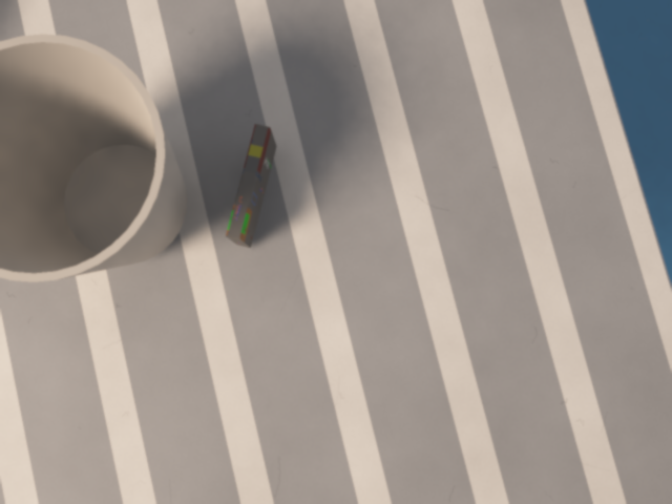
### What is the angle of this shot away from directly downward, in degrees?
6°

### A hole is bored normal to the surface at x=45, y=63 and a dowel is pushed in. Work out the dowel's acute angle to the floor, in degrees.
9°

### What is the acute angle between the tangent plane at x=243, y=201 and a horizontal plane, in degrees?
1°

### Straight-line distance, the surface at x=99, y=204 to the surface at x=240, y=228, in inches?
3 inches

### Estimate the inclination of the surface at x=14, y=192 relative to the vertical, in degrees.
9°

